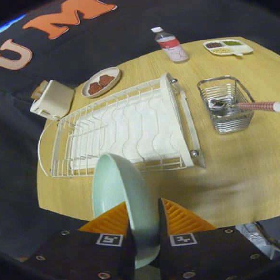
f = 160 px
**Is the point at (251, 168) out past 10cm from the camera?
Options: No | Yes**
Yes

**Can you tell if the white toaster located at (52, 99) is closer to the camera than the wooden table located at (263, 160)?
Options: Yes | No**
No

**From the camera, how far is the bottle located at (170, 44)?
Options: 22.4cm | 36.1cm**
36.1cm

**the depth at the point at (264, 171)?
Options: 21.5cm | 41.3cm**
21.5cm

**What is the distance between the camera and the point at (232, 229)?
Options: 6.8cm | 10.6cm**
6.8cm

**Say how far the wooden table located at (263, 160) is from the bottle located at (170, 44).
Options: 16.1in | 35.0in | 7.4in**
16.1in

